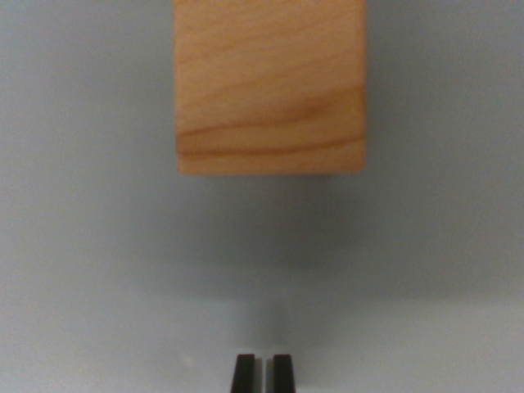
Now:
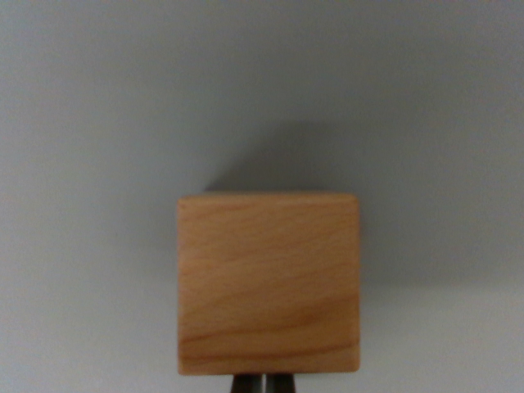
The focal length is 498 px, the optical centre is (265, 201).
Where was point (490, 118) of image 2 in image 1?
out of view
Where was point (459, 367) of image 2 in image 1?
[463, 199]
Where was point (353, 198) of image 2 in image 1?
out of view
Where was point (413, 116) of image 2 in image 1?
out of view
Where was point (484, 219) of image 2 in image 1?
[489, 44]
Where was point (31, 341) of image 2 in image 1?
[24, 169]
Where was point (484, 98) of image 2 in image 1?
out of view
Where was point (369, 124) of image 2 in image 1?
out of view
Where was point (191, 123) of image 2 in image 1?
out of view
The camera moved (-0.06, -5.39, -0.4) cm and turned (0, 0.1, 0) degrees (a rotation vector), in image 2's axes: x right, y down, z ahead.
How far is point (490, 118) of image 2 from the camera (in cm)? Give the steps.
Same point in image 1: out of view, so can't triangulate
Estimated depth ≈ 15.7 cm
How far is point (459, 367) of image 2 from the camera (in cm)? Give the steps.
Same point in image 1: (463, 199)
Lens distortion: small
Corrected for the turn = (463, 199) rotated by (0, -0.1, 0) degrees = (462, 199)
Disparity in y = 199 - 367 = -168 px
Pixels from centre = 199 - 201 = -2 px
Depth = (focal length × move down - pixels from centre × move ahead) / disparity = (498 × (-5.39) - (-2) × (-0.4)) / (-168) = (-2684.22 - 0.8) / (-168) = -2685.02 / (-168) = 16.0 cm
